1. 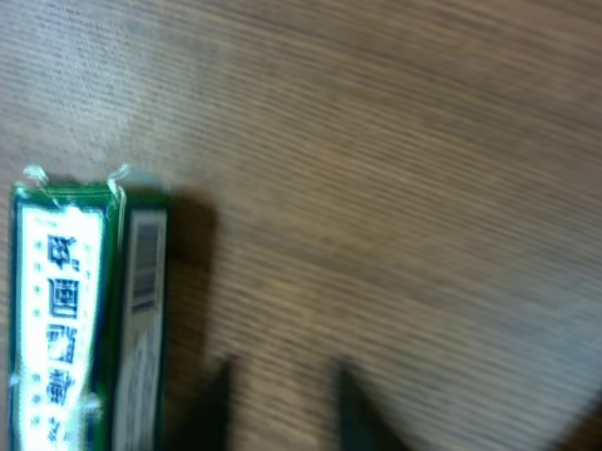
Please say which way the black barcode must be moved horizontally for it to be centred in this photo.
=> right
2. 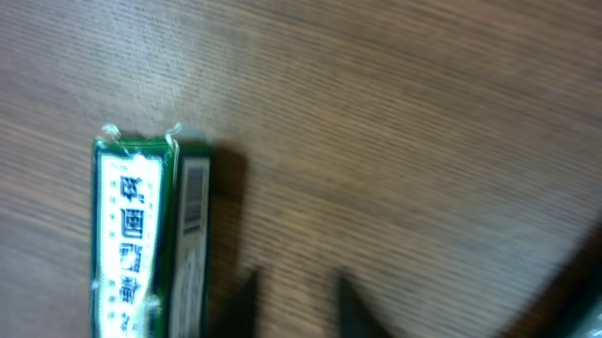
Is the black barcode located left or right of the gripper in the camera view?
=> left
